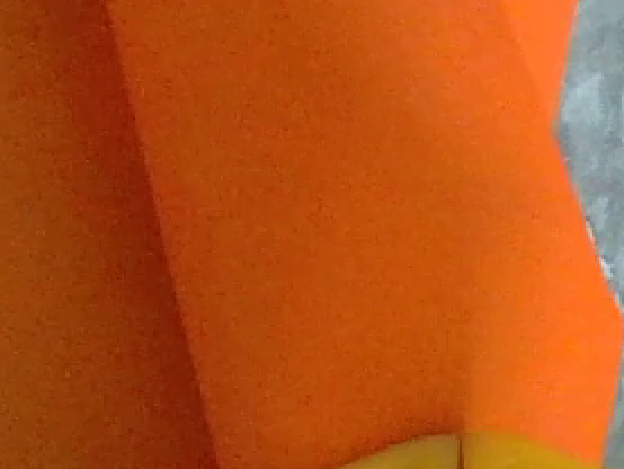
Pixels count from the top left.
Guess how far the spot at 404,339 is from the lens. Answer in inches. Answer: 3.2 in.
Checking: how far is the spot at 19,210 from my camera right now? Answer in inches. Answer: 3.0 in.
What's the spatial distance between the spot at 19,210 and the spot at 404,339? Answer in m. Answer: 0.035 m.
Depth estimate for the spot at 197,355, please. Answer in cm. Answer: 8.5 cm.
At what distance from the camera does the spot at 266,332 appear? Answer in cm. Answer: 8.1 cm.
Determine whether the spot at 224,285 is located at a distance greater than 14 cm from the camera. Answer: No.
